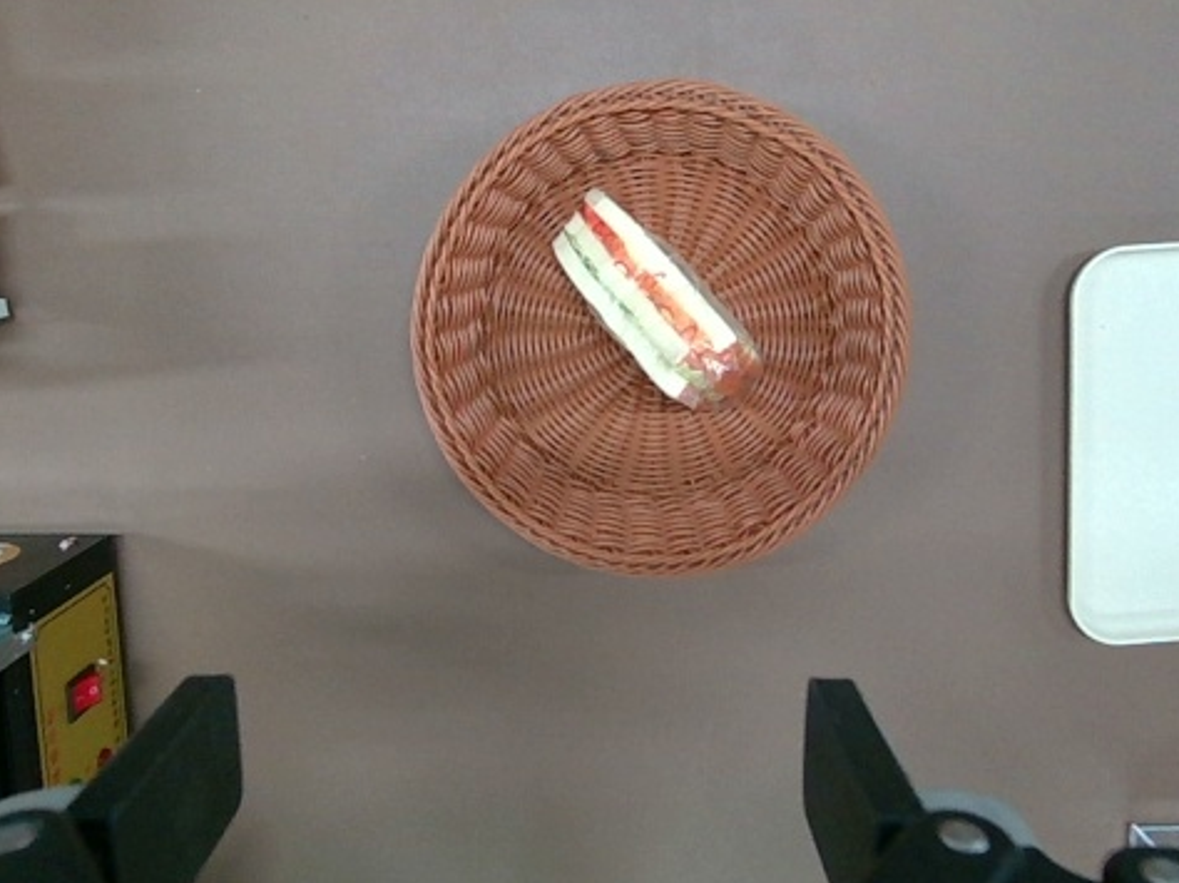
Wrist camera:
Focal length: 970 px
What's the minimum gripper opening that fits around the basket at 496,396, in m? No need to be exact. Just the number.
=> 0.29
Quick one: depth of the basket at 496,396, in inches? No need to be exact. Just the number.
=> 24
